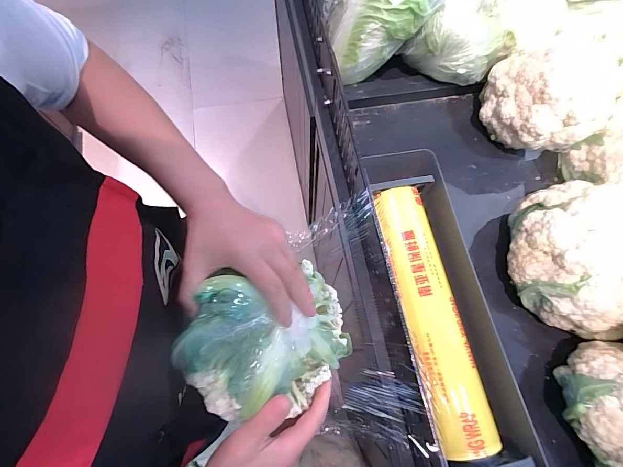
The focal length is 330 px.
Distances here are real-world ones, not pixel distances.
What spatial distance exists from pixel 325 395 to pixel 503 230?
445 millimetres

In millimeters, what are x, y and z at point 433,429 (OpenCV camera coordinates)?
(133, 214, 365)

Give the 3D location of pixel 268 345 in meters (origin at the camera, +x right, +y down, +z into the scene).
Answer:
(-0.040, 0.106, 0.315)

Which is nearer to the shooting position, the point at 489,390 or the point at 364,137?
the point at 489,390

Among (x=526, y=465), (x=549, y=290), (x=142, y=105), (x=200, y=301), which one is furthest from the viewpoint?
(x=549, y=290)

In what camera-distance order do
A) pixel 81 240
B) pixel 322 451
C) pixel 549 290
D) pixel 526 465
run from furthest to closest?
pixel 322 451
pixel 549 290
pixel 526 465
pixel 81 240

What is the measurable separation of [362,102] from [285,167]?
0.991m

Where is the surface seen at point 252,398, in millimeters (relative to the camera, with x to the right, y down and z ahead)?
(-54, 152, 308)

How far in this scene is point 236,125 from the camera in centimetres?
169.4

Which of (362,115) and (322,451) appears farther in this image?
(322,451)

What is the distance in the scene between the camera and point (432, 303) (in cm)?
45.7

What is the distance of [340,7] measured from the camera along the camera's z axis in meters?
0.614

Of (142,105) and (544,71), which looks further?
(544,71)

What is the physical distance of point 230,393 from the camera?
12.19 inches

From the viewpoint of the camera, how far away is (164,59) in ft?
6.016

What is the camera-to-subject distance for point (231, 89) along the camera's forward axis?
1.702 meters

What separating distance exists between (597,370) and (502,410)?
135 mm

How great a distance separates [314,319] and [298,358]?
1.85 inches

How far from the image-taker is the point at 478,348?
50.9cm

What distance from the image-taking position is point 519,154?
66.0 cm

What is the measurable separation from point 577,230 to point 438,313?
9.09 inches

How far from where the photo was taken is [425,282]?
18.31 inches

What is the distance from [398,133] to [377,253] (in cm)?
30.3
